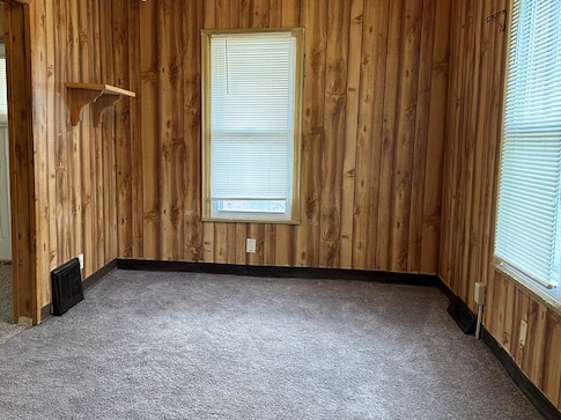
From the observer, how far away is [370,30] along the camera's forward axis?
3.87 metres

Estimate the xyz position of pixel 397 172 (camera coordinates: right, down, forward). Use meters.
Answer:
(0.97, -0.31, 4.02)

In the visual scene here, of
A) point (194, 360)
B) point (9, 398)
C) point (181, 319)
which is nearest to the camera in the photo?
point (9, 398)

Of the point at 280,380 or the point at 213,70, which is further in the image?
the point at 213,70

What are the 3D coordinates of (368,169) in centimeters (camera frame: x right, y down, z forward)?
(73, -34, 403)

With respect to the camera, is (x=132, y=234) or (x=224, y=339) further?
(x=132, y=234)

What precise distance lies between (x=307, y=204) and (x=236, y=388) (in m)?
2.06

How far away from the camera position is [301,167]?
4.06 meters

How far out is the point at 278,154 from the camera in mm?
4078

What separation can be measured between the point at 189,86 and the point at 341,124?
4.47ft

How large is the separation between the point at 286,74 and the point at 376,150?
993 millimetres

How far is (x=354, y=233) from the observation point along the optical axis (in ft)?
13.5

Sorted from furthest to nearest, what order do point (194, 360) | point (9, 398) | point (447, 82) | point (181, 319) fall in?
1. point (447, 82)
2. point (181, 319)
3. point (194, 360)
4. point (9, 398)

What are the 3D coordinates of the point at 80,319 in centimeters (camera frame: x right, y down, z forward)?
(-134, 74, 309)

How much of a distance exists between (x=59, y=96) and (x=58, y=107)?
8 centimetres

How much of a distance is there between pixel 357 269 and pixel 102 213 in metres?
2.26

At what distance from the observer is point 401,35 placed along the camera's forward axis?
3.86 metres

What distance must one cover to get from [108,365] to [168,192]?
78.3 inches

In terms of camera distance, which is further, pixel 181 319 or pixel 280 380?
pixel 181 319

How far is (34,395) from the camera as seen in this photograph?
217 centimetres

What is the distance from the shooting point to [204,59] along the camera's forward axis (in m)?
4.00

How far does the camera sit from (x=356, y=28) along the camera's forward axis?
12.7ft

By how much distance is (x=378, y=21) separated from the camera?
12.6ft
